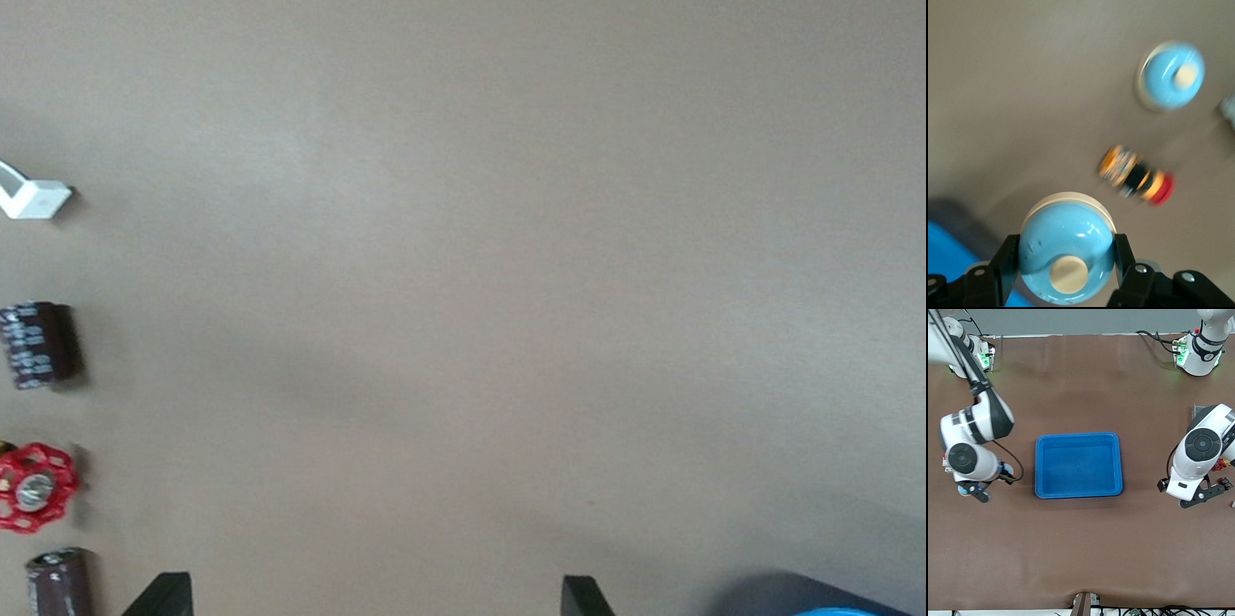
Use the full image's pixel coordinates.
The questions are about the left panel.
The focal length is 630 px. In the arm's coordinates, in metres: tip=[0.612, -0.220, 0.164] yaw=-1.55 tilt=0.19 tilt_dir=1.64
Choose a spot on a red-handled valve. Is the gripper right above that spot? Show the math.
Red-handled valve: pixel (27, 485)
Spot straight below the gripper: (456, 459)
Error right in the image ~ -0.237 m
Error up in the image ~ -0.013 m
Image right, in the arm's axes = (cos(yaw), sin(yaw)) = (cos(-1.55), sin(-1.55)) = (0.021, -1.000)
Image up, in the arm's axes = (-sin(yaw), cos(yaw)) = (1.000, 0.021)
Move = error right * image right + error up * image up = -0.237 * (0.021, -1.000) + (-0.013) * (1.000, 0.021) = (-0.018, 0.237) m
Target = tip + move = (0.612, -0.220) + (-0.018, 0.237) = (0.594, 0.017) m
Distance to move = sqrt((-0.018)**2 + 0.237**2) = 0.238 m
Lined up (within 0.02 m)? 0.238 >= 0.02, so no
